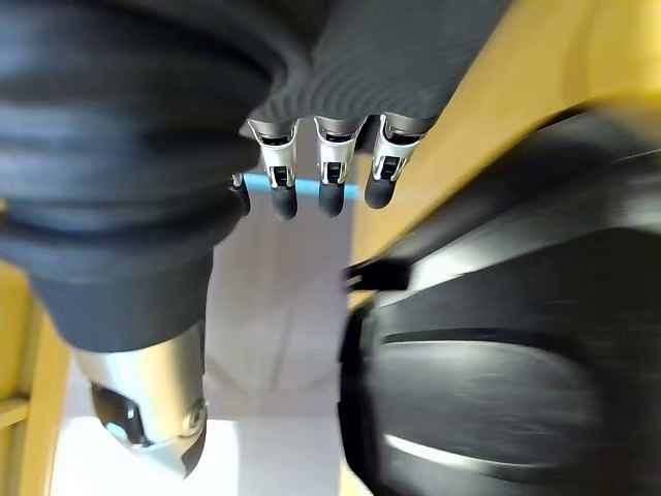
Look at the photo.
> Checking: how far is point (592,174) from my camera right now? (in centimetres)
Roughly 12.0 cm from the viewpoint.
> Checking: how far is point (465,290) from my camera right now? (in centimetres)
Estimated at 14.4 cm.
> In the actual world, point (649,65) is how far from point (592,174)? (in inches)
approx 2.6 in
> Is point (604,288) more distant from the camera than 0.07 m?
yep
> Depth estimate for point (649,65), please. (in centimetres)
13.4 cm or so.
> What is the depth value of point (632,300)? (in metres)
Its depth is about 0.105 m.
